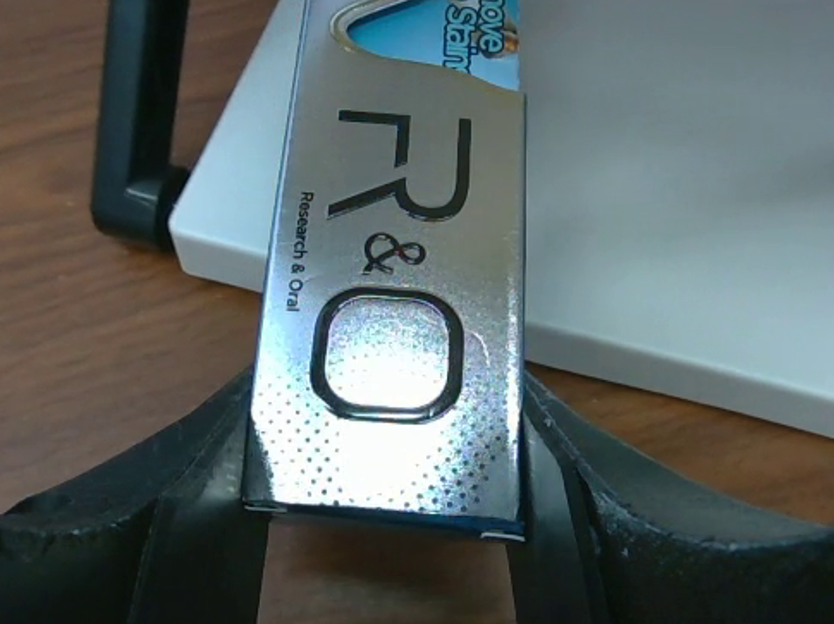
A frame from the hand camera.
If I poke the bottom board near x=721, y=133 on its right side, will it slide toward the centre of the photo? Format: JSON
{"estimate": "yes"}
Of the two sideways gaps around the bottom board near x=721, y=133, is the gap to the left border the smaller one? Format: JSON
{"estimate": "no"}
